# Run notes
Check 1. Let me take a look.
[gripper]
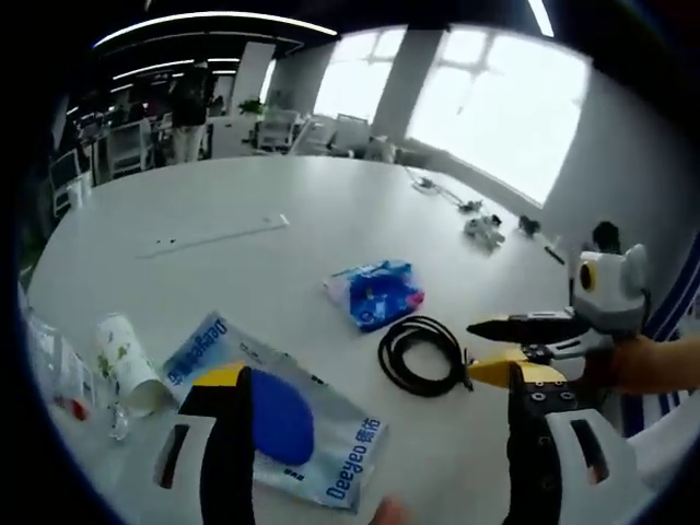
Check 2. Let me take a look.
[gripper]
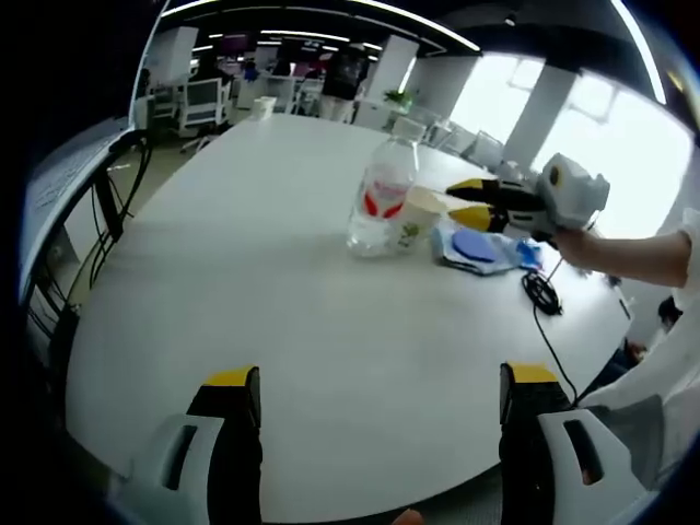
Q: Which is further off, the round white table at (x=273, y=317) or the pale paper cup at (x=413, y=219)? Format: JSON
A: {"result": "pale paper cup"}
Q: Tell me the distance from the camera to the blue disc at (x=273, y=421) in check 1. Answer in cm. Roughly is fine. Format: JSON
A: {"result_cm": 16}
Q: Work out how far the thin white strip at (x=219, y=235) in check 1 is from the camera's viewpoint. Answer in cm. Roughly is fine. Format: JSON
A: {"result_cm": 34}
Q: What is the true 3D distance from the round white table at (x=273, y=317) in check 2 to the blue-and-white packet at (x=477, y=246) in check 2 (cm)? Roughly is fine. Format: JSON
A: {"result_cm": 37}
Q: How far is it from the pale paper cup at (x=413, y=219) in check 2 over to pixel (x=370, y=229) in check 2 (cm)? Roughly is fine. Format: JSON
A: {"result_cm": 6}
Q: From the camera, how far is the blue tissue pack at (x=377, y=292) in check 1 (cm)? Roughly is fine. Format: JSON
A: {"result_cm": 33}
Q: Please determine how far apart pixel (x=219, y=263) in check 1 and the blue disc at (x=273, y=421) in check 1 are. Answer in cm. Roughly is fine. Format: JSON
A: {"result_cm": 25}
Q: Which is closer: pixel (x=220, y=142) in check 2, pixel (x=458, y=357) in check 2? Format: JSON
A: {"result": "pixel (x=458, y=357) in check 2"}
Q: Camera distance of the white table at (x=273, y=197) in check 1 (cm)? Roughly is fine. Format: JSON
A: {"result_cm": 52}
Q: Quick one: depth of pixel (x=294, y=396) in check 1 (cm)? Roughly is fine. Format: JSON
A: {"result_cm": 19}
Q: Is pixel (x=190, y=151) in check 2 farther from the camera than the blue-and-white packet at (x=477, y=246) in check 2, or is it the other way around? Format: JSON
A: {"result": "pixel (x=190, y=151) in check 2"}
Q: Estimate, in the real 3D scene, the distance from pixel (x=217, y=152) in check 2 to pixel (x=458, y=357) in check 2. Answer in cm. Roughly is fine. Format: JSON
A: {"result_cm": 62}
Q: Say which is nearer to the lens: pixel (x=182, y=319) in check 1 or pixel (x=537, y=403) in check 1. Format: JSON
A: {"result": "pixel (x=537, y=403) in check 1"}
